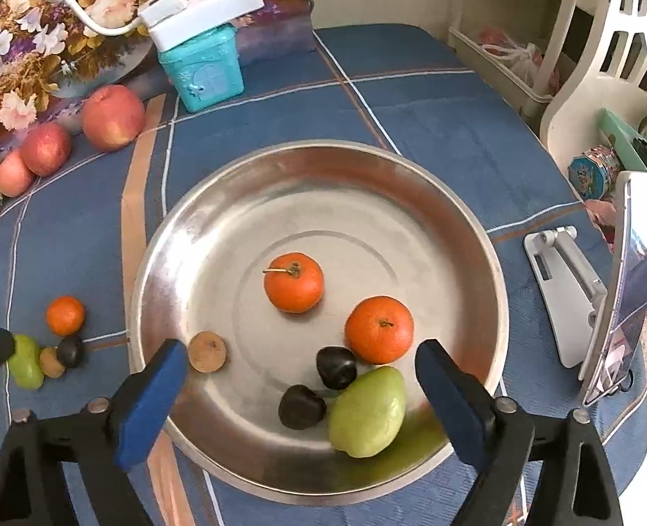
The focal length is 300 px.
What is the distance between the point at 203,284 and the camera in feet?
0.660

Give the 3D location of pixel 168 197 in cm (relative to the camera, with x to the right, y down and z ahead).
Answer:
(-13.0, -5.6, 22.7)

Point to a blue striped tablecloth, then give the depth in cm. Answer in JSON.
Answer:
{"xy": [424, 117], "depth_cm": 26.7}

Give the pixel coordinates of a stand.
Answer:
(567, 285)

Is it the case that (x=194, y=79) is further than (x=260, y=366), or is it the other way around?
(x=194, y=79)

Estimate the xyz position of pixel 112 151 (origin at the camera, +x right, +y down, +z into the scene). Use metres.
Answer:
(-0.237, -0.127, 0.265)

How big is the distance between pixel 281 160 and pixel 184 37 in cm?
17.5

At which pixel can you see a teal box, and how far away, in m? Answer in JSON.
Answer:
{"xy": [204, 67], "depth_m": 0.243}

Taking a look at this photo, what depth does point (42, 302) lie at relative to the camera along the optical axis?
19.7 cm

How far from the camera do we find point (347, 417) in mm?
140

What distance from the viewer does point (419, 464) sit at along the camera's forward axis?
0.126 metres

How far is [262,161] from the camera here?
0.684ft

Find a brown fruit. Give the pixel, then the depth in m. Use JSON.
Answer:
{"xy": [207, 352], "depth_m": 0.166}

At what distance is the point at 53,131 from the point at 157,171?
20.5 cm

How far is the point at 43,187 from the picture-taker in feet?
0.847

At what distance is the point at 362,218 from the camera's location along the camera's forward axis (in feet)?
0.715

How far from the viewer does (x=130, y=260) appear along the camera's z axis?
0.209m

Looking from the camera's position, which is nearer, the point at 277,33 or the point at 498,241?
the point at 498,241

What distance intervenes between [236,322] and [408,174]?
0.156 m

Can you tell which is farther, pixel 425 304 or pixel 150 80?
pixel 150 80

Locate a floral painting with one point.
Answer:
(5, 43)

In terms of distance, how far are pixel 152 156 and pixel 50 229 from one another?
0.149 m

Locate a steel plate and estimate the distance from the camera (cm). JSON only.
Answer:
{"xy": [222, 215], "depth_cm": 21.3}
